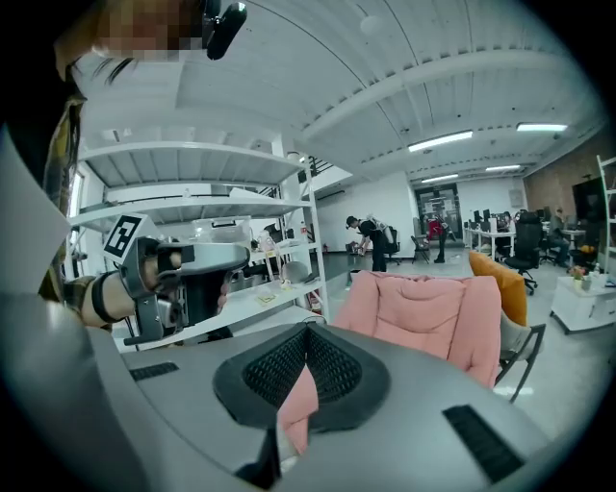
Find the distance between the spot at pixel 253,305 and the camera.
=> Its depth is about 43.4 inches.
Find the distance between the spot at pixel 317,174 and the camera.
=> Its depth is about 179.9 inches.
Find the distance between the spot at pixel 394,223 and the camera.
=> Its depth is about 163.6 inches.
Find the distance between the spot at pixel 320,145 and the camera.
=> Its depth is about 97.0 inches.
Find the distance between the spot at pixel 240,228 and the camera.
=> Its depth is about 41.0 inches.
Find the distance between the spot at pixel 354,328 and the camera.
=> Its depth is about 23.4 inches.
